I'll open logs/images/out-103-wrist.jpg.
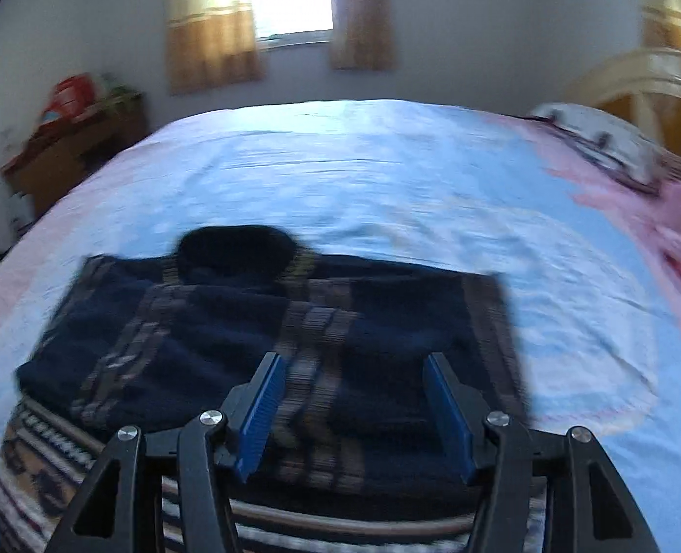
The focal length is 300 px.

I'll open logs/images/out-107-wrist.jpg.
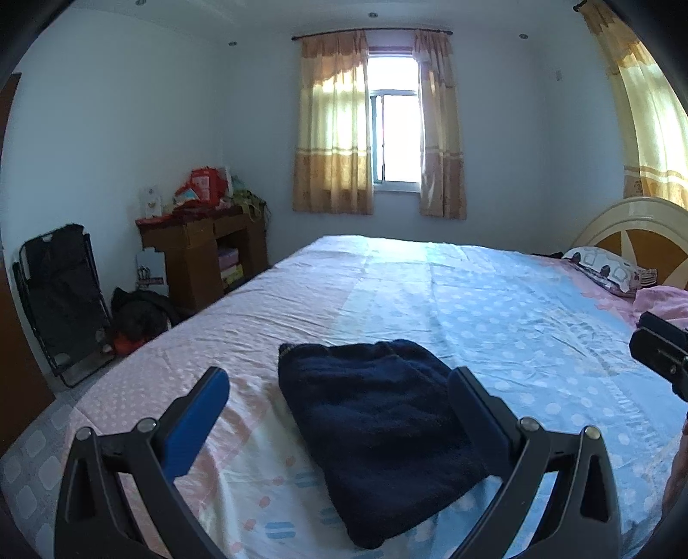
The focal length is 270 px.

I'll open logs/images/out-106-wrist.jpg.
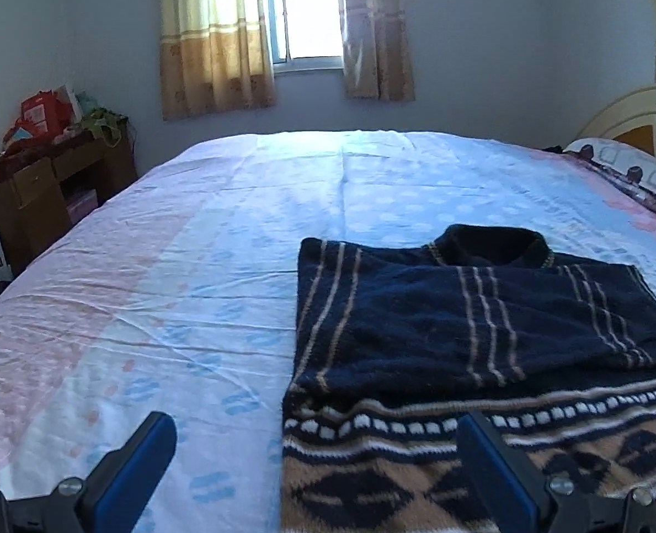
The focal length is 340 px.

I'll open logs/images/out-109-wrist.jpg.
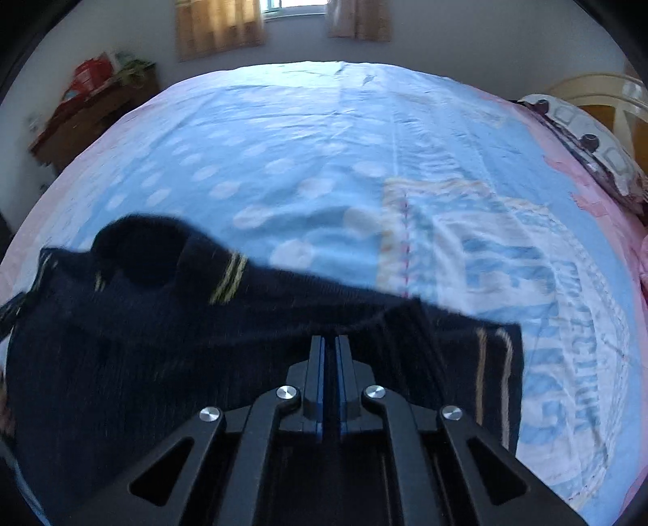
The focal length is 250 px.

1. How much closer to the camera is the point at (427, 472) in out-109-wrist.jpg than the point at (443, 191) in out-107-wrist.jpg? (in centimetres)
180.1 cm
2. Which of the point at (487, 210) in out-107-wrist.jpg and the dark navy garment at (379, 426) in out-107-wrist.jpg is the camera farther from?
The point at (487, 210) in out-107-wrist.jpg
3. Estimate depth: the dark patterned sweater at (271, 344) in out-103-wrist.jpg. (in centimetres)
19.3 cm
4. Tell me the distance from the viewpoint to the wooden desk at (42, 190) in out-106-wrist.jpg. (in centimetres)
113.8 cm
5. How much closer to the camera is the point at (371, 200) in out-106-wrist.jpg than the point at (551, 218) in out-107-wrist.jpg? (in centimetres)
113.4 cm
